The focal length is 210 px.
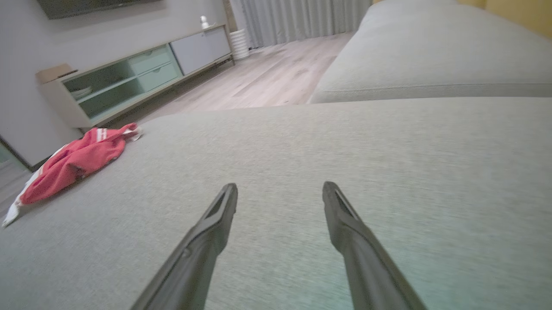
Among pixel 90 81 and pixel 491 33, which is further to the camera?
pixel 90 81

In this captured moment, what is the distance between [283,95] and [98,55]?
169.2cm

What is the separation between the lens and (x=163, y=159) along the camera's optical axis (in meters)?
0.311

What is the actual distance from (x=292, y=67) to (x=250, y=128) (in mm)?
2016

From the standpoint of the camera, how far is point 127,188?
277 mm

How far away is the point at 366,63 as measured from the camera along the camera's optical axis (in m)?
0.524

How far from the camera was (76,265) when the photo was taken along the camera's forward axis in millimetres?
202

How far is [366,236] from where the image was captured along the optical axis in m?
0.073

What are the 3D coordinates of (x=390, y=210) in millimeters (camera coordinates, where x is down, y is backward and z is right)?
(28, -155, 84)

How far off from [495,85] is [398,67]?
0.179 m

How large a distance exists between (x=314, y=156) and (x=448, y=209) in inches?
4.77

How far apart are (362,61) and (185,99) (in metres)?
1.911

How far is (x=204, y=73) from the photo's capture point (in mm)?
2918

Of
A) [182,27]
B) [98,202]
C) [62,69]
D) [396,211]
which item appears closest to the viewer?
[396,211]

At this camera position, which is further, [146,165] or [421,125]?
[146,165]

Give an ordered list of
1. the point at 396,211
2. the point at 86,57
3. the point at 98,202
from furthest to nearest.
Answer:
the point at 86,57, the point at 98,202, the point at 396,211

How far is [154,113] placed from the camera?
1.939 m

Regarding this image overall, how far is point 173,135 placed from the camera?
0.388 meters

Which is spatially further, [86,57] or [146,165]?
[86,57]

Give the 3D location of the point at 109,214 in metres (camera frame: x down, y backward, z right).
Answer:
(0.049, -0.245, -0.196)

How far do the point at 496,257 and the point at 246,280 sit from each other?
15.3 cm

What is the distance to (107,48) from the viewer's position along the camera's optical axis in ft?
6.021

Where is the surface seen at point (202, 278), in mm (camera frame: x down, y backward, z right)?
(34, -68, -24)
